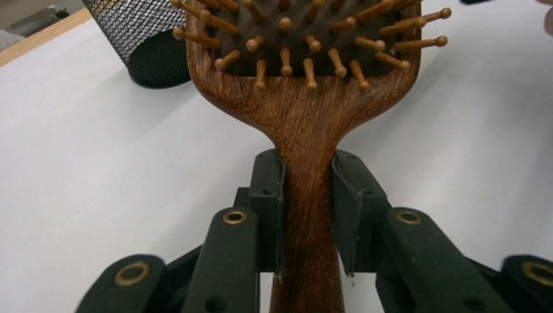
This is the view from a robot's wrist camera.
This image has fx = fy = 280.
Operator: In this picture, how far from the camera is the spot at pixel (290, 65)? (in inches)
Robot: 3.1 in
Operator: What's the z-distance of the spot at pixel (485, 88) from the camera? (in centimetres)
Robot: 19.7 cm
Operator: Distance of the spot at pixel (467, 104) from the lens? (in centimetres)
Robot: 19.1 cm
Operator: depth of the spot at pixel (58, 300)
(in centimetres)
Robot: 15.3 cm
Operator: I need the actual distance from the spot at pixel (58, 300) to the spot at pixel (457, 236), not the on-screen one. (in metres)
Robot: 0.215 m
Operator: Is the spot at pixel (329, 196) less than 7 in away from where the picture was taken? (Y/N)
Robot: Y
